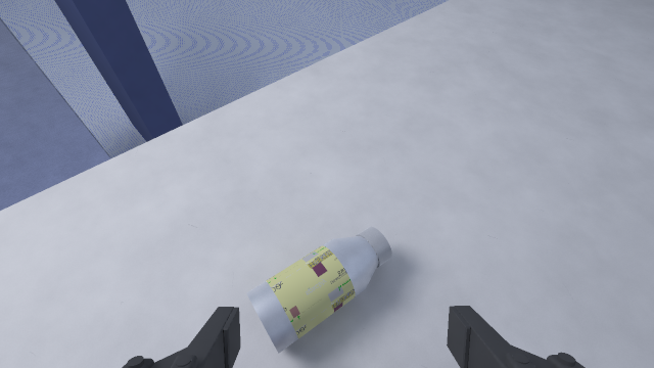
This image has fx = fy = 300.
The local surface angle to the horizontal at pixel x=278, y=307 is 11 deg.
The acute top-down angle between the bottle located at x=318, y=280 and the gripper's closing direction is 35 deg.
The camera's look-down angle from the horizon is 52 deg.
